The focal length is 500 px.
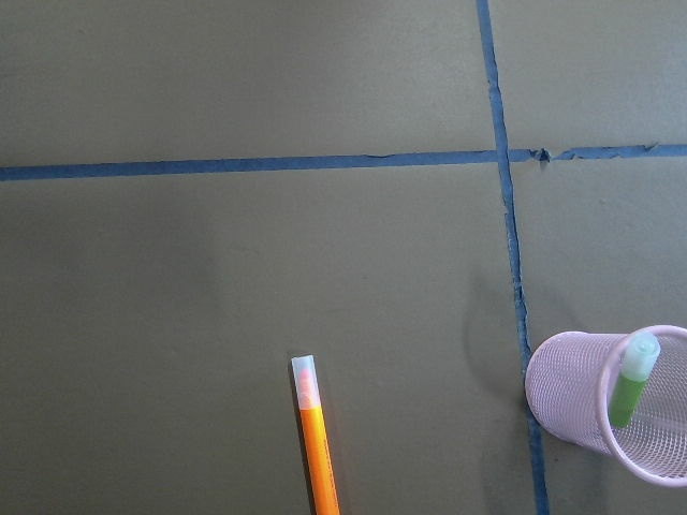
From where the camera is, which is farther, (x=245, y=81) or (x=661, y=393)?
(x=245, y=81)

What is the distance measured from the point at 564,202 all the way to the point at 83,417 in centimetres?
39.2

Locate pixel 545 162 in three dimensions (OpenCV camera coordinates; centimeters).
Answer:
(16.4, -7.9, 40.5)

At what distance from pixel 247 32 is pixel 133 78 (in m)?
0.095

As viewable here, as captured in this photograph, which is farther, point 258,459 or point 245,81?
point 245,81

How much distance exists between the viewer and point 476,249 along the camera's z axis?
0.388 m

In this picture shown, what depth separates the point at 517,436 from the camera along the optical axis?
0.371 metres

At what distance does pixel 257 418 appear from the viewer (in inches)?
13.89

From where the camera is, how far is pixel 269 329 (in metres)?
0.363

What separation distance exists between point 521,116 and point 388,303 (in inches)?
7.49

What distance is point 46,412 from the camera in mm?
338

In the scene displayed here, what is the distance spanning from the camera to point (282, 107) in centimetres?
38.8

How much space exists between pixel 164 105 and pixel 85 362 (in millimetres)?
196

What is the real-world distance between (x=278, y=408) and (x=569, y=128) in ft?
1.054

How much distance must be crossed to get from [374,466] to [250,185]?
0.224m

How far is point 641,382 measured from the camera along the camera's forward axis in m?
0.297

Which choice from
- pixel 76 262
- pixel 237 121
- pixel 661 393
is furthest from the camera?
pixel 237 121

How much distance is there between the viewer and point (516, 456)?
36.8cm

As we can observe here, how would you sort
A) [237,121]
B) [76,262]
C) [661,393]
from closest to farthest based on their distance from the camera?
[661,393] → [76,262] → [237,121]

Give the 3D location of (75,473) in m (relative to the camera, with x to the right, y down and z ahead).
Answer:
(-0.181, 0.144, 0.335)

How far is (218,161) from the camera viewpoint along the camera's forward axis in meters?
0.376

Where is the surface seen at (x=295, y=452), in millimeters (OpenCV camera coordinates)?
(-34, 136, 352)
